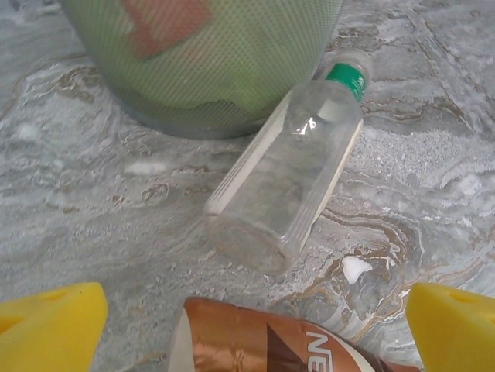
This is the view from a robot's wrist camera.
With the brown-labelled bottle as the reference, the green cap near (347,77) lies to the right in the picture.
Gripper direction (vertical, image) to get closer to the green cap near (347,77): up.
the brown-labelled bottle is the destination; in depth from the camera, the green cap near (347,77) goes closer
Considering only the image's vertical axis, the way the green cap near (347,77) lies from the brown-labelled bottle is up.
